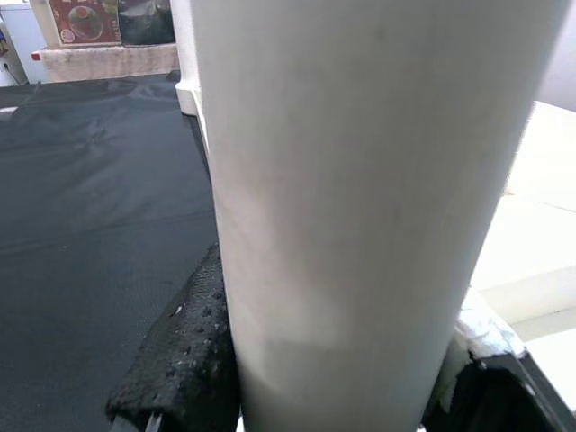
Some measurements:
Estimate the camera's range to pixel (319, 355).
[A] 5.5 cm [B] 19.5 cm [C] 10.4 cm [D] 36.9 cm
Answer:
[A]
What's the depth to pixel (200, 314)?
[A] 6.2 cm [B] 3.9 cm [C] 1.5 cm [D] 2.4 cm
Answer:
[A]
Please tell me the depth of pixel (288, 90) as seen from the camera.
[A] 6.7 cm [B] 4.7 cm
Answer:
[B]
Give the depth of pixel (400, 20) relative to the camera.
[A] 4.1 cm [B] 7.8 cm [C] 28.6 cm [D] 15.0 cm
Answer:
[A]
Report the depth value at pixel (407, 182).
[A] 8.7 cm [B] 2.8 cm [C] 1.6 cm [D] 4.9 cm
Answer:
[D]
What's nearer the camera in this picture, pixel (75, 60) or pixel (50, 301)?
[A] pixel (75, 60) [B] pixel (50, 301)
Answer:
[B]
